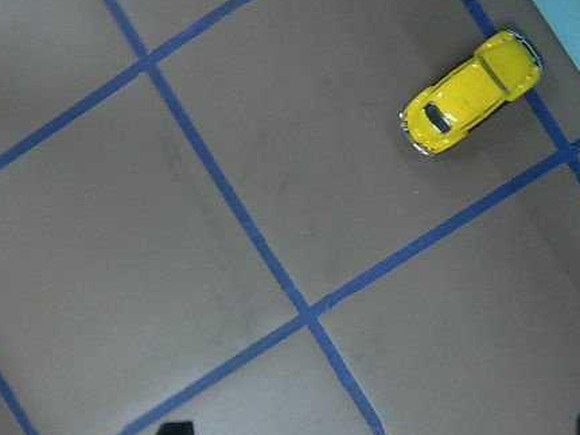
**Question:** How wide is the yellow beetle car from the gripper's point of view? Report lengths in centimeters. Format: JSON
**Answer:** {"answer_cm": 4.2}

